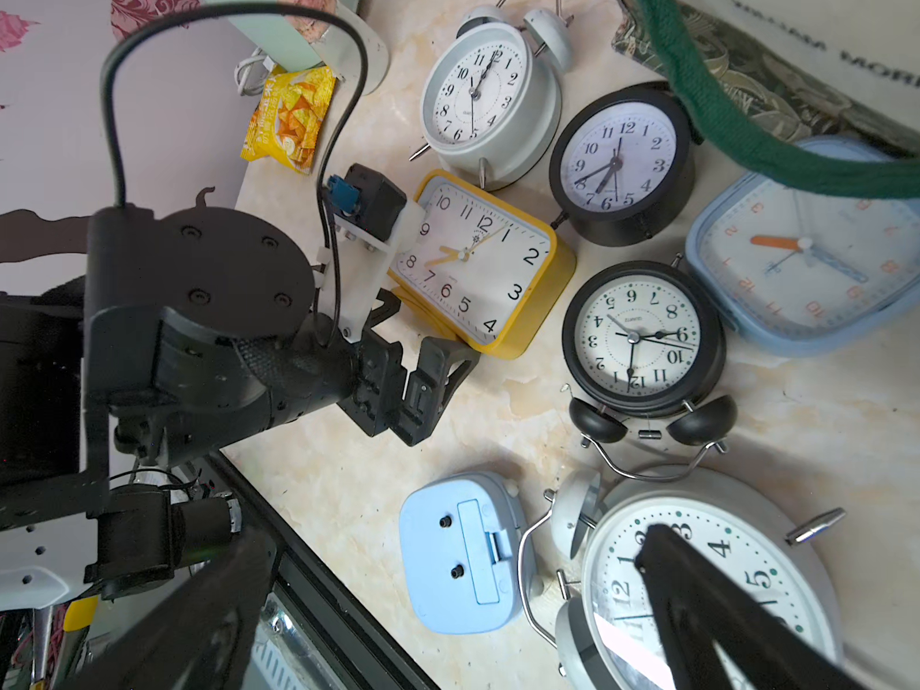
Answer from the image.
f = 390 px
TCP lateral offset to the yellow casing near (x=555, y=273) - 0.071 m right
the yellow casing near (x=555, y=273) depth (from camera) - 0.284 m
